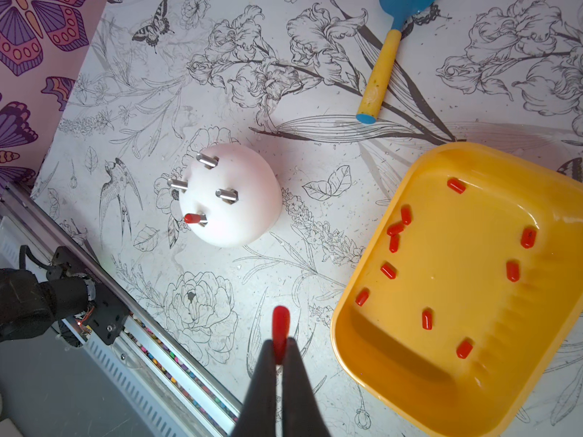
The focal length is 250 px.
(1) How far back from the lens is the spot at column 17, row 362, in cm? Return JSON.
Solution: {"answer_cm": 47.5}
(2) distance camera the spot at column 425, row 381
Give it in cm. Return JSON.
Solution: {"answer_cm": 29.7}
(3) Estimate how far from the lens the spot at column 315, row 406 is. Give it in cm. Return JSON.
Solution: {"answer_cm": 6.6}
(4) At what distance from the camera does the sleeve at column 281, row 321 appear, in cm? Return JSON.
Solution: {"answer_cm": 9.7}
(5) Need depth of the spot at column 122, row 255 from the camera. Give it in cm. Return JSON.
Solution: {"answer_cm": 41.8}
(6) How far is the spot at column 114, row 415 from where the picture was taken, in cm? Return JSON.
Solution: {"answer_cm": 41.0}
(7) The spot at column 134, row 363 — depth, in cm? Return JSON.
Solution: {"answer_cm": 40.1}
